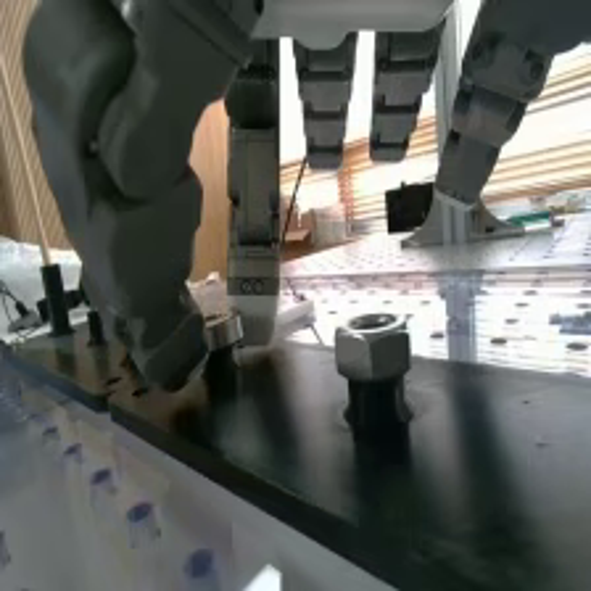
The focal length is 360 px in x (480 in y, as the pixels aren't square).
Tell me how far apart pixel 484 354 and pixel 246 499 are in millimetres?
97

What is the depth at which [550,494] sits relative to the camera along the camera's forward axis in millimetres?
61

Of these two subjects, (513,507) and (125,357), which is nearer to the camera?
(513,507)

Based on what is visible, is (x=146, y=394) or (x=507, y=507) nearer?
(x=507, y=507)

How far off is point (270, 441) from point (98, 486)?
5.1 cm

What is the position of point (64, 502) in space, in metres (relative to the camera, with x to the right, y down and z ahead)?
(-0.063, 0.042, 0.097)

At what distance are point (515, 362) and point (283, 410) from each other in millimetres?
82

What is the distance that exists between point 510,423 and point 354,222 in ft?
9.87

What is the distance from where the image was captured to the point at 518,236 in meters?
0.42

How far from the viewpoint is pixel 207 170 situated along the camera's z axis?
3101 mm

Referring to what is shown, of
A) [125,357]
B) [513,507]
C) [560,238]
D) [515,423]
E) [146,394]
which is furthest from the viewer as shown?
[560,238]

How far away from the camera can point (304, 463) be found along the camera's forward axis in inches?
3.19

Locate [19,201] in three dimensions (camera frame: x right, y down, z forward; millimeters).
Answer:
(-1568, -391, 2011)

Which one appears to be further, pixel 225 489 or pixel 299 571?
pixel 225 489

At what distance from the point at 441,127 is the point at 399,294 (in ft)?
0.91

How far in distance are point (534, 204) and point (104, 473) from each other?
7.489 feet

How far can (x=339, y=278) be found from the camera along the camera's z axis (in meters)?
0.35

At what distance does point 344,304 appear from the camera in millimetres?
239

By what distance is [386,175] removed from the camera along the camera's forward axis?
109.20 inches

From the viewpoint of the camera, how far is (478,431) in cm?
8.1

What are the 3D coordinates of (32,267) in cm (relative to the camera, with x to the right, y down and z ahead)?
(-64.8, -4.8, 87.2)

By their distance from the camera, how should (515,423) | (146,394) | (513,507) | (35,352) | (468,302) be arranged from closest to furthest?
(513,507) → (515,423) → (146,394) → (468,302) → (35,352)

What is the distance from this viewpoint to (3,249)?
0.84 meters
